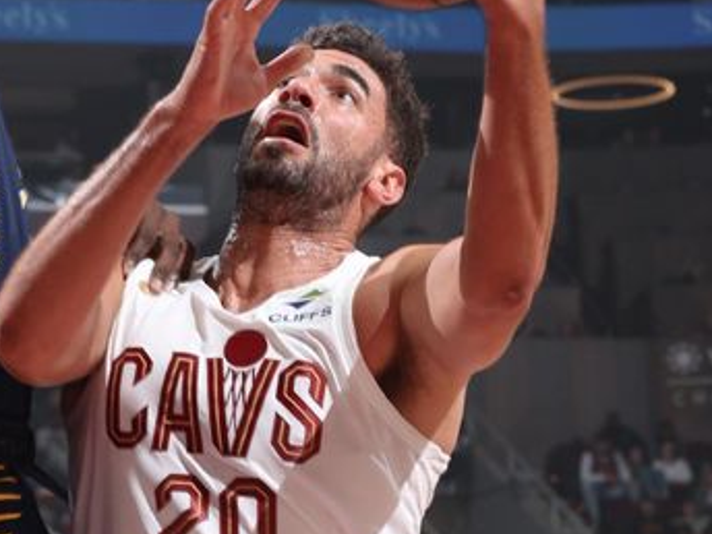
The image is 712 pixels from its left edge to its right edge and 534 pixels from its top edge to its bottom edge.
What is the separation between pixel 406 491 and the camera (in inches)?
143

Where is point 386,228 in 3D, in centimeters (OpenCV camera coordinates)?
(33, -42, 2308)

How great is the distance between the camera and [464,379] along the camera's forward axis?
3.62 metres

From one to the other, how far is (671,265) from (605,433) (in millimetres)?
2352

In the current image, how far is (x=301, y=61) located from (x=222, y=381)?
57 cm

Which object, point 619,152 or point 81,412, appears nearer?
point 81,412

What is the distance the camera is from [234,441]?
356 cm

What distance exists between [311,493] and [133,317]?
17.8 inches

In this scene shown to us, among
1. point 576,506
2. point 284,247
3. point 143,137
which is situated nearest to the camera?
point 143,137

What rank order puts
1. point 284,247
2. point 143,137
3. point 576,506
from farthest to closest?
point 576,506 > point 284,247 > point 143,137

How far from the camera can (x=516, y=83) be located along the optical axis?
10.4ft

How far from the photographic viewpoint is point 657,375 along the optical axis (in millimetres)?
23020

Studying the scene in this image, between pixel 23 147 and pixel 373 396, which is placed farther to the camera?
pixel 23 147

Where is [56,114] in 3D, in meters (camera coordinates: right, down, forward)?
(-3.55, -1.81, 24.87)

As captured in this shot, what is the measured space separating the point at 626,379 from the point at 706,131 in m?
4.03

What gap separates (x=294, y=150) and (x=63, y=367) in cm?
71

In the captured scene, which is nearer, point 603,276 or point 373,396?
point 373,396

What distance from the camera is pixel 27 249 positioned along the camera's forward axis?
10.8ft

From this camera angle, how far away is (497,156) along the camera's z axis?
3199 millimetres

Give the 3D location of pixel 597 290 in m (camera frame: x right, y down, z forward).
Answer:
(2.68, 0.27, 23.56)

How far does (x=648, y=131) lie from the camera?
83.2 ft

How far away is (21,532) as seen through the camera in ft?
10.7

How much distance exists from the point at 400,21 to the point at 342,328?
1960 cm
